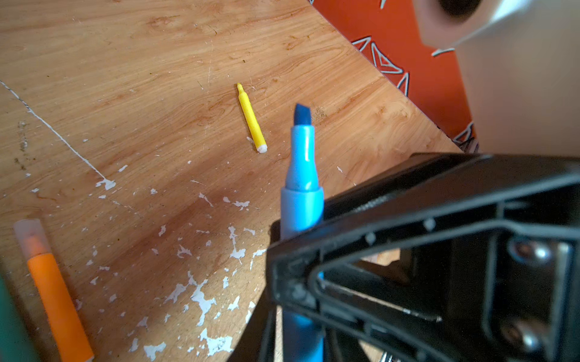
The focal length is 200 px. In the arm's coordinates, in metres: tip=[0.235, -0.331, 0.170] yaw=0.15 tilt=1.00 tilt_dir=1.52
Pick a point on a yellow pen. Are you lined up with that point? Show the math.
Yellow pen: at (251, 121)
Where the gripper would land if it went straight down: (293, 291)
Error right in the image ≈ -0.021 m
Error up in the image ≈ 0.209 m
Image right, in the arm's axes = (cos(yaw), sin(yaw)) = (cos(0.15), sin(0.15)) = (0.989, 0.149)
Image up, in the arm's axes = (-sin(yaw), cos(yaw)) = (-0.149, 0.989)
Move = error right * image right + error up * image up = -0.021 * (0.989, 0.149) + 0.209 * (-0.149, 0.989) = (-0.052, 0.204) m
Target = tip + move = (0.235, -0.331) + (-0.052, 0.204) = (0.183, -0.127) m
Length of the move = sqrt((-0.052)^2 + 0.204^2) = 0.211 m
Lined up (within 0.02 m)? 0.211 >= 0.02, so no
